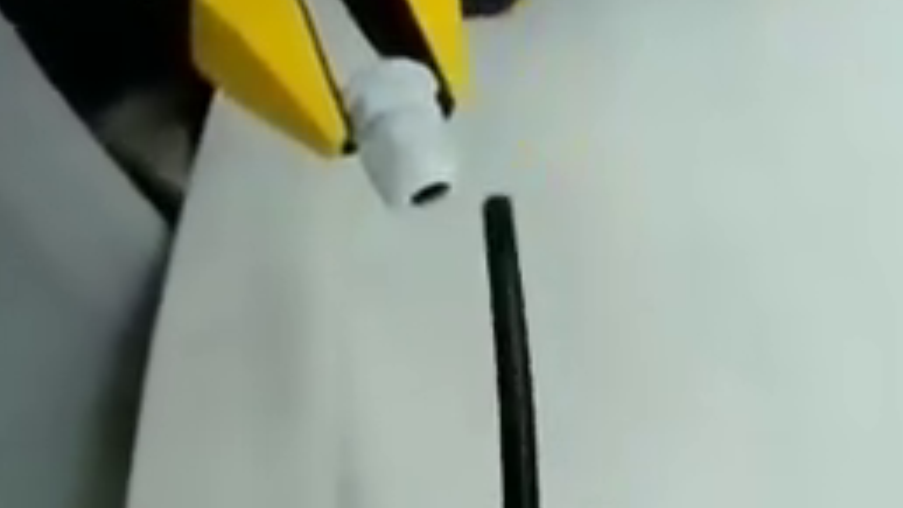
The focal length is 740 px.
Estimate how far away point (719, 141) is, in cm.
36.1
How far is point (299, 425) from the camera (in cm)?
23.3
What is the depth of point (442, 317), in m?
0.271
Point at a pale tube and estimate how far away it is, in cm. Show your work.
Pixel: (400, 138)
Opposite edges: (353, 144), (447, 115)
Size in pixels = √((447 − 353)² + (144 − 115)²) = 98 px
Physical size ≈ 2.0 cm
Distance = focal length × physical size ÷ size in pixels = 740 × 2.0 ÷ 98 = 15.1 cm
